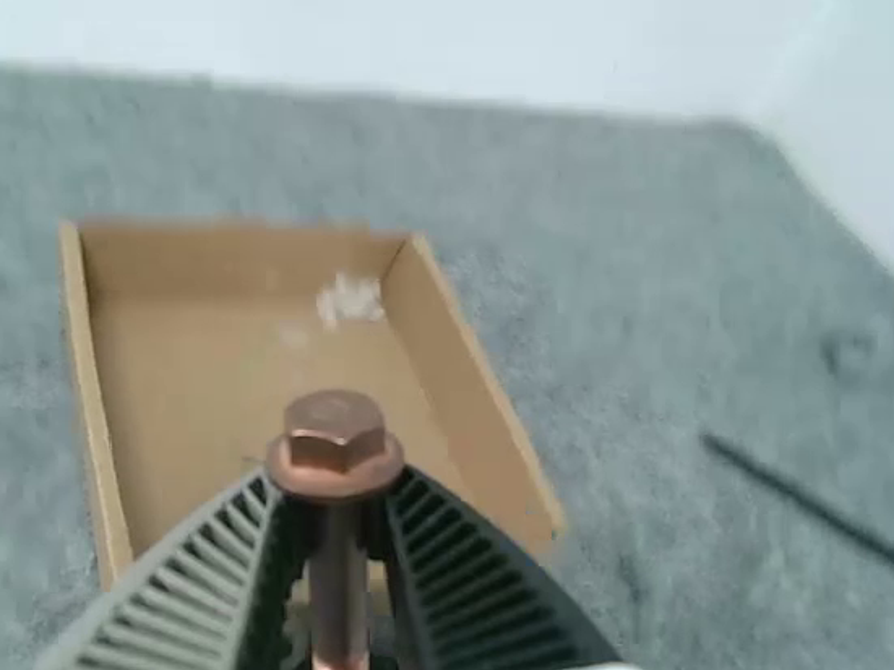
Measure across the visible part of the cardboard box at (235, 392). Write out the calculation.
Physical span ≈ 15.6 cm
Edge pixels: (80, 405), (493, 373)
Apparent span = √((493 − 80)² + (405 − 373)²) = 414 px
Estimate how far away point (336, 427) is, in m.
0.108
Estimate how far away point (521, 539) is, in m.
0.280
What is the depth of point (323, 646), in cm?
13.0
